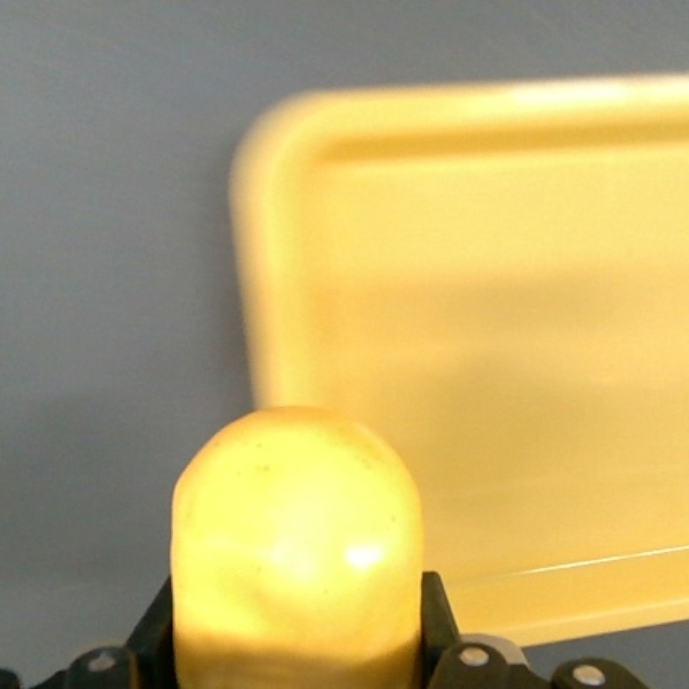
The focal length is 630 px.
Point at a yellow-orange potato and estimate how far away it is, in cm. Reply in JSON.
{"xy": [296, 563], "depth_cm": 12.1}
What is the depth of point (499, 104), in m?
0.24
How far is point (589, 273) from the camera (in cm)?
28.4
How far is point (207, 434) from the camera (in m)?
0.29
